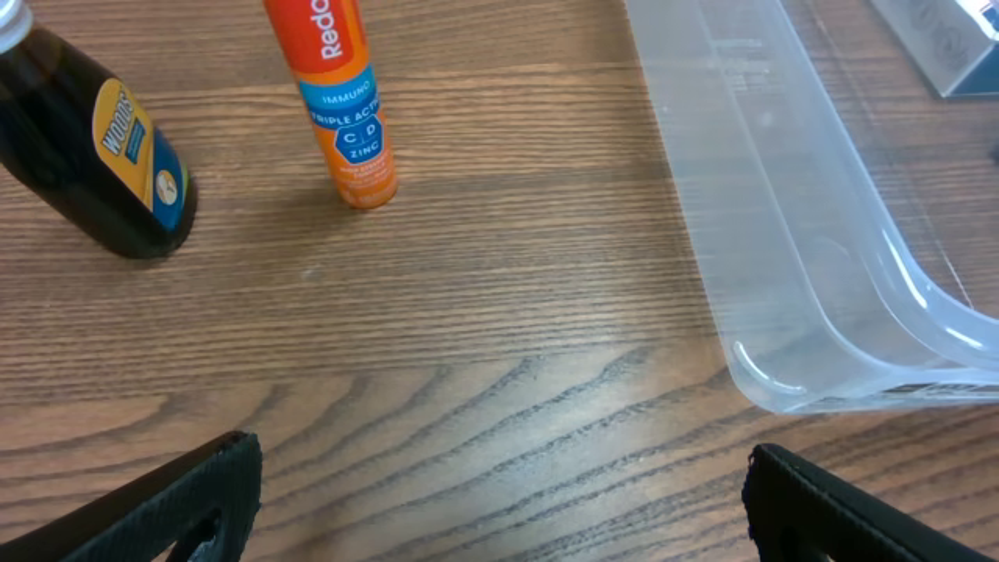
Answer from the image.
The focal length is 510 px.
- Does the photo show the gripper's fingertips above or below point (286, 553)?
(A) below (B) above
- B
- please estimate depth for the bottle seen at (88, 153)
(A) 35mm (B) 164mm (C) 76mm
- B
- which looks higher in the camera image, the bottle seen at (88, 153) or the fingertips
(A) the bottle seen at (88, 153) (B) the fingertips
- A
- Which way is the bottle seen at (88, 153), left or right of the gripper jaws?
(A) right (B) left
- B
